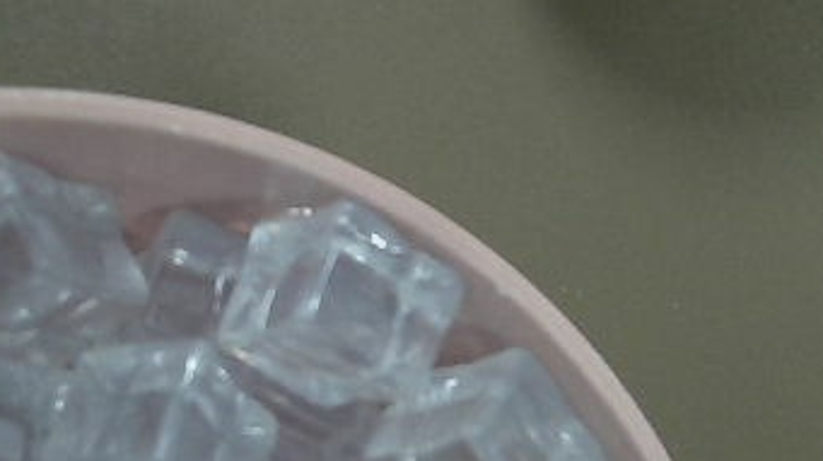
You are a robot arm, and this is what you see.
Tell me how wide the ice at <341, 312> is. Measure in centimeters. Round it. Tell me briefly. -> Something like 3 centimeters.
